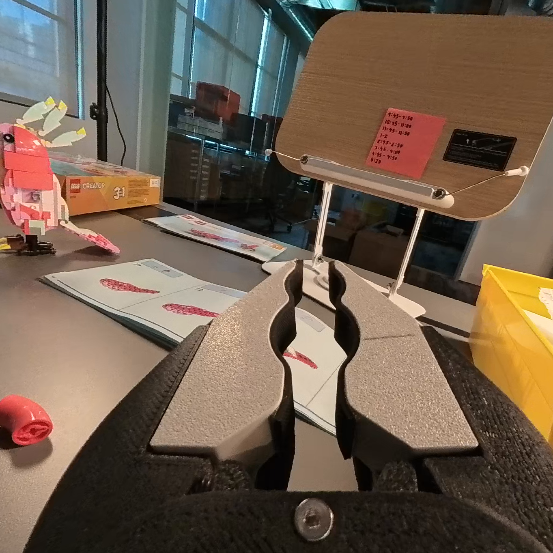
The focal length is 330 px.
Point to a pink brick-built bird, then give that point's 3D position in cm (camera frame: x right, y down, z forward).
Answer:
(31, 186), at (-24.2, -9.0, 37.2)

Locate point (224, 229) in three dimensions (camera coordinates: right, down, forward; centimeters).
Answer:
(-9.3, -9.2, 67.5)

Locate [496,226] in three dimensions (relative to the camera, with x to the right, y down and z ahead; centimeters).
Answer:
(248.1, -56.1, 338.0)

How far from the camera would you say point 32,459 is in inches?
6.73

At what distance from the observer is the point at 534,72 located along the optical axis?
0.341m

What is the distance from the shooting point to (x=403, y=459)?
5.9cm

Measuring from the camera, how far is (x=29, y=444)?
178 millimetres

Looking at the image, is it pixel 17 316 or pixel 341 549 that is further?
pixel 17 316

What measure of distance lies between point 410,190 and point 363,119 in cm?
13.5

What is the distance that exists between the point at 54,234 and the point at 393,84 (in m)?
0.486

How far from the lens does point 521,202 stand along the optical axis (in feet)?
10.617

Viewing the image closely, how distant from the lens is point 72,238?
0.467 metres

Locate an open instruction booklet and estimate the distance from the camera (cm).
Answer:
(146, 295), 35.0 cm

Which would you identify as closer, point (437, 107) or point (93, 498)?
point (93, 498)

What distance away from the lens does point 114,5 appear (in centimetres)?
318.2

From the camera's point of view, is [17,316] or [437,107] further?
[437,107]

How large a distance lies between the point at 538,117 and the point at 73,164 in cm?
70.5

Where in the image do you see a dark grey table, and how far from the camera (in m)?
(54, 358), 0.243 m

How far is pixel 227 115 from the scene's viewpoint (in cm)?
420.3

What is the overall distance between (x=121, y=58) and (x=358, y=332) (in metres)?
4.002
